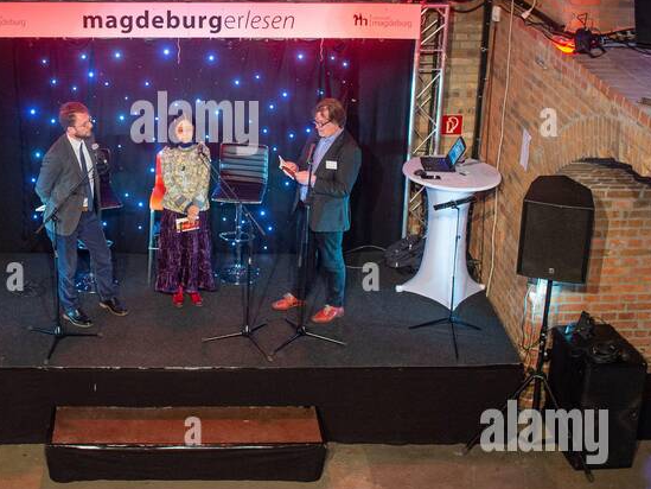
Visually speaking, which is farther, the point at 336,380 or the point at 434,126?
the point at 434,126

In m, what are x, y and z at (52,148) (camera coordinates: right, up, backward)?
(-1.96, 0.68, -7.88)

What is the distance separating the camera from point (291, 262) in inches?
378

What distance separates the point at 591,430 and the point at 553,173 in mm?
1809

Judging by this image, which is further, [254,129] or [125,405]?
[254,129]

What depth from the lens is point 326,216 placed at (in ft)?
27.1

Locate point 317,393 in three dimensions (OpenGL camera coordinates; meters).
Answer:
(-0.07, -1.07, -8.18)

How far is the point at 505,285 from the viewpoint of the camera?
9.14 meters

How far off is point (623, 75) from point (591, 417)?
7.99ft

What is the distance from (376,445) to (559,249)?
1.95 meters

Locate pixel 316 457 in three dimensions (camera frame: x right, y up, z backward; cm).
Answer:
(-8, -146, -783)

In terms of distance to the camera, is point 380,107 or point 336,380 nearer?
point 336,380

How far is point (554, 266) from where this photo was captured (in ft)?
26.2

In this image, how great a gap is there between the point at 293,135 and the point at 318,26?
1.04 m

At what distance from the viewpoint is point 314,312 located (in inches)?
346

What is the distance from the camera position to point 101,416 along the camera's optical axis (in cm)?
795

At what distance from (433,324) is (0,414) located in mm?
3331

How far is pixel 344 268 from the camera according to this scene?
8.74 m

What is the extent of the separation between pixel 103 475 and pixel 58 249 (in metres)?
1.70

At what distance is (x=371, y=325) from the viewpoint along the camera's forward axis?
343 inches

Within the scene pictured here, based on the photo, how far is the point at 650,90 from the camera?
6.90 meters
